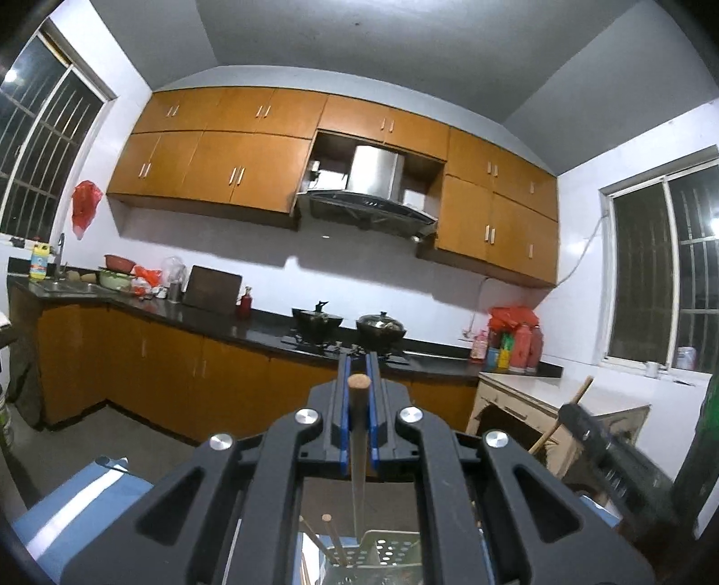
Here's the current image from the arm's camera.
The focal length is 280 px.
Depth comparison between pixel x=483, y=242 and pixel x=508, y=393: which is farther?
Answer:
pixel x=483, y=242
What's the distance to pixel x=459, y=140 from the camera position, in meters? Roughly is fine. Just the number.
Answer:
1.7
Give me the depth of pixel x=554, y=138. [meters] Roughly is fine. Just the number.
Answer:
1.6
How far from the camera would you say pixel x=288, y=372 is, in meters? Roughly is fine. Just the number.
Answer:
1.3
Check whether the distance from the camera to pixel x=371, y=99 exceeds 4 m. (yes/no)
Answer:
No
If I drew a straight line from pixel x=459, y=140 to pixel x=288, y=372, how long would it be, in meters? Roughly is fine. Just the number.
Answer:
1.9
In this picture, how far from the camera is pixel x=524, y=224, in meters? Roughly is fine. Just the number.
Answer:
1.8
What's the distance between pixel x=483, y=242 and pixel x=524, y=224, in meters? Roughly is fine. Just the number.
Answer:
0.4
